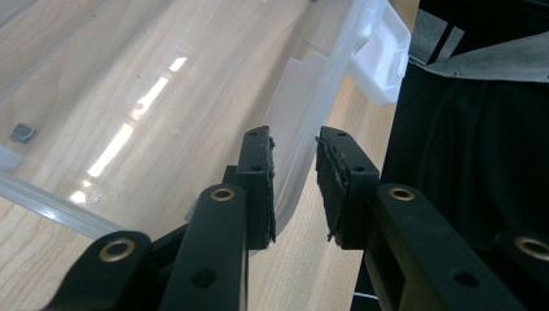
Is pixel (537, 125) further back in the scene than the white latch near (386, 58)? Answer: yes
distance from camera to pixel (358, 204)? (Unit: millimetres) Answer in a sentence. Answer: The estimated depth of pixel (358, 204) from the camera is 82 mm.
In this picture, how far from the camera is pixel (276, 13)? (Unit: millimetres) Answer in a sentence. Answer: The camera is separated from pixel (276, 13) by 271 mm.
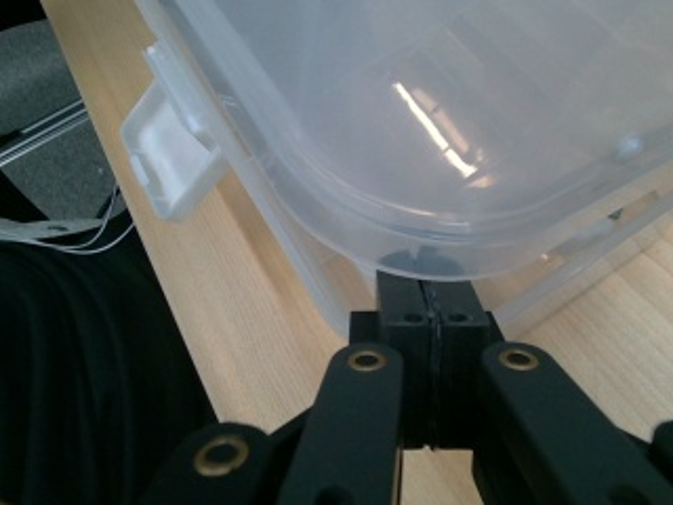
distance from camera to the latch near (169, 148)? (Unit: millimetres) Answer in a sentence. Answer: The estimated depth of the latch near (169, 148) from the camera is 229 mm.
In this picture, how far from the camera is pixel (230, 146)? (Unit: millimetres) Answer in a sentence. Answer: The camera is separated from pixel (230, 146) by 181 mm.
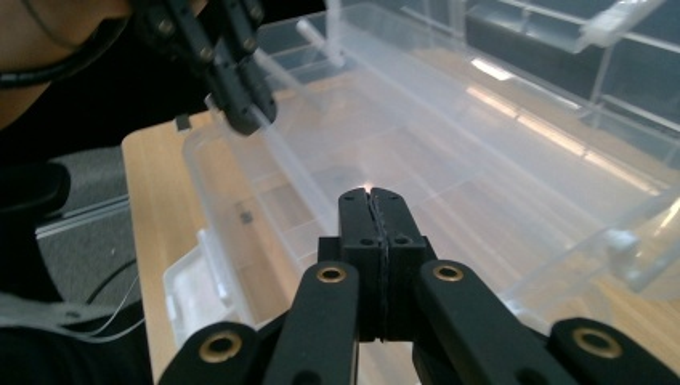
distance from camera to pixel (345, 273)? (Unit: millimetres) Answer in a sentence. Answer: The estimated depth of pixel (345, 273) from the camera is 70 mm.
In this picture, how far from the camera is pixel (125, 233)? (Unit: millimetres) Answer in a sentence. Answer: The camera is separated from pixel (125, 233) by 1231 mm.
